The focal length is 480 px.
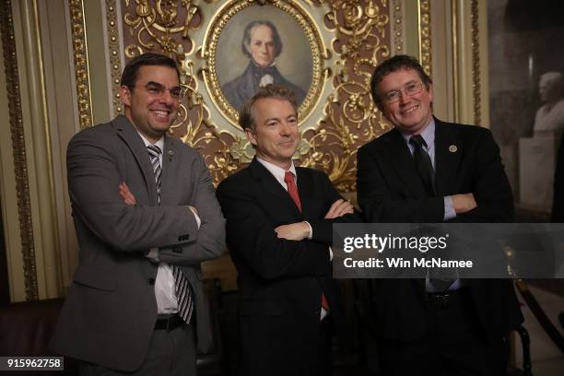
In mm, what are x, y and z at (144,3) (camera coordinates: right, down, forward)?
(-868, -1164, 3021)

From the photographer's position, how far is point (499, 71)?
349cm

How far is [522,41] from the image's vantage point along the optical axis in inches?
135

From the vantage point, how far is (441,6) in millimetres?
3477

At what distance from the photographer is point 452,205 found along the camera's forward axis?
186cm

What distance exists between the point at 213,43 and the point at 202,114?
18.3 inches

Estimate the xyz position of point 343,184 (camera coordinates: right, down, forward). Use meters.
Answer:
(0.43, -0.02, 3.37)

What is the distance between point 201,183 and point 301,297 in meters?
0.62

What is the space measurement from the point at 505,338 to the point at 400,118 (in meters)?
1.32

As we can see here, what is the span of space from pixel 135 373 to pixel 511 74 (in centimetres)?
316

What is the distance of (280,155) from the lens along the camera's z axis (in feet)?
6.59

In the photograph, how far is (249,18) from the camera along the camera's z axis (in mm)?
3158

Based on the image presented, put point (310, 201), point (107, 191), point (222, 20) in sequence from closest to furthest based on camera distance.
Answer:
1. point (107, 191)
2. point (310, 201)
3. point (222, 20)

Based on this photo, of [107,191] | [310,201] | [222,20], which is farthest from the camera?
[222,20]

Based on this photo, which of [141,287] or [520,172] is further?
[520,172]

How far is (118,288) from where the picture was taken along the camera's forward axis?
1.74 meters

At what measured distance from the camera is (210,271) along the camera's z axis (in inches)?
126

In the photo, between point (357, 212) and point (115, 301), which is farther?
point (357, 212)

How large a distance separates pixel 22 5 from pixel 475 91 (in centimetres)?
304

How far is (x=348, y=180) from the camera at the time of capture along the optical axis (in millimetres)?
3377

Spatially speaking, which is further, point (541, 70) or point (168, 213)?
point (541, 70)

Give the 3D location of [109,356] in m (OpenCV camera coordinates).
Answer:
(-0.62, 0.60, 1.72)

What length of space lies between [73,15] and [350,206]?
2.11 m
